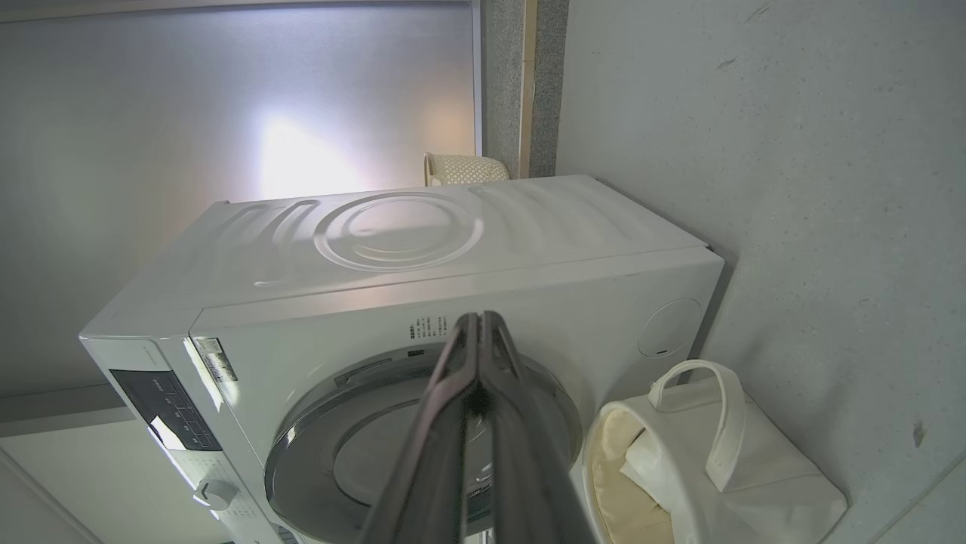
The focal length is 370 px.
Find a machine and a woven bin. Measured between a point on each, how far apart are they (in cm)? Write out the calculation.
Machine: at (528, 249), depth ≈ 56.2 cm
Woven bin: at (460, 168), depth ≈ 113.5 cm
Gap across the image ≈ 31.0 cm
Depth gap = 113.5 − 56.2 = 57.3 cm
Straight-line distance = √(gap across the image² + depth gap²) = √(31.0² + 57.3²) = 65.1 cm
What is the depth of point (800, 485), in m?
0.418
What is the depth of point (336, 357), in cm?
46.3
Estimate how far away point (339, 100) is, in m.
1.213
